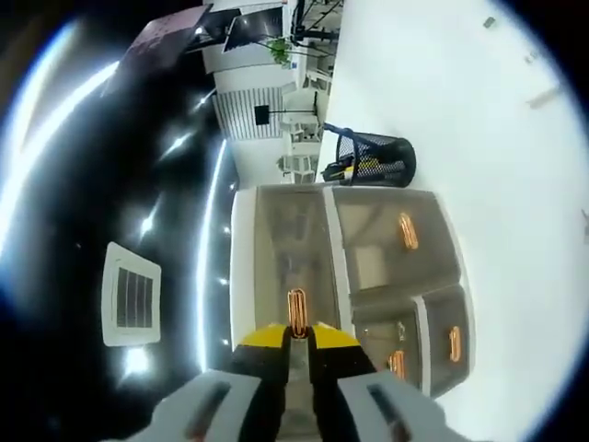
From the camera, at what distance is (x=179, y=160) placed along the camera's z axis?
2747 mm

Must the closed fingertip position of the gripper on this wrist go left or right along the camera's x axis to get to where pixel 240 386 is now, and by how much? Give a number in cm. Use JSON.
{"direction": "left", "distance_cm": 1.7}

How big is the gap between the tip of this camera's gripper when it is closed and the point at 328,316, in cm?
3.1

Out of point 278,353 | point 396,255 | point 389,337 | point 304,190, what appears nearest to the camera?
point 278,353

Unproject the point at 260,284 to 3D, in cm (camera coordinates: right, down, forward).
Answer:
(-2.9, 3.9, 14.5)

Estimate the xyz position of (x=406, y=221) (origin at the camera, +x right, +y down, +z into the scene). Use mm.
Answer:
(110, -13, 175)

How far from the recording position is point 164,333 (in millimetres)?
2007

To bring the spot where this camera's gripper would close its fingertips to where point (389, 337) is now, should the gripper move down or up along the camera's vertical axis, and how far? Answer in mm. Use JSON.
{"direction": "down", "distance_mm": 35}

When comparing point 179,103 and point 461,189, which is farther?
point 179,103

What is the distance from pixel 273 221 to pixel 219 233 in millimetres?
4947

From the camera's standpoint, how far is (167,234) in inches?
97.46

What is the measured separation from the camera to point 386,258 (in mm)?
162

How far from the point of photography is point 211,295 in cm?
392.4

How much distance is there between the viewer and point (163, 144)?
2.20 m

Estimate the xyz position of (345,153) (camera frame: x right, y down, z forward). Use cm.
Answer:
(6.9, -11.7, 25.9)

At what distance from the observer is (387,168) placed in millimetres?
239

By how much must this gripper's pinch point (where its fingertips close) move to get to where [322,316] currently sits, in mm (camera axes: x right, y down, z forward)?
(21, 12, 12)

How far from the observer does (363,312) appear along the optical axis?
13.9cm

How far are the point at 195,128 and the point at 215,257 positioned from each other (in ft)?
9.85

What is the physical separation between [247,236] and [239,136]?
207.36 inches

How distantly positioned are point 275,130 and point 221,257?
3.56 m

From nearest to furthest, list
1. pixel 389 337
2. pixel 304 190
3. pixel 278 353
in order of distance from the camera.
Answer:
1. pixel 278 353
2. pixel 389 337
3. pixel 304 190

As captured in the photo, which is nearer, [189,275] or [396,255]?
[396,255]

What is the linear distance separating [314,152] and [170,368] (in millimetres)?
4723

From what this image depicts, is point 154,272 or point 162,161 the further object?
point 162,161

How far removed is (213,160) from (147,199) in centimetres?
239.8

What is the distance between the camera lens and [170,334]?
7.065ft
